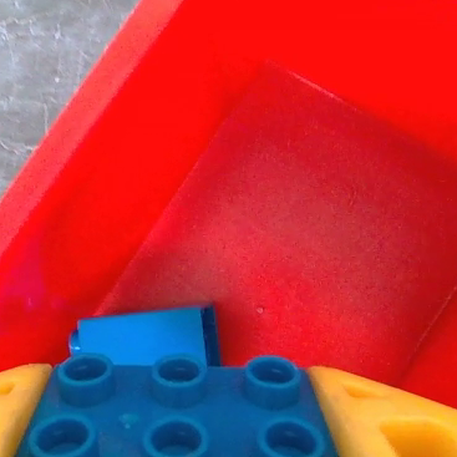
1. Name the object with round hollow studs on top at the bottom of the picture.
It is a blue toy building brick.
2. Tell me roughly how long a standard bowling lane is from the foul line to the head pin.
About 18 metres (60 feet).
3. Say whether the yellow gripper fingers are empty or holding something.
They are holding a studded blue toy brick.
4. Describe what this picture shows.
A gripper with yellow fingers holds a blue toy brick over a red bin that has another blue piece lying inside it.
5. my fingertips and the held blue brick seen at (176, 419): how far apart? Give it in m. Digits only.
0.025
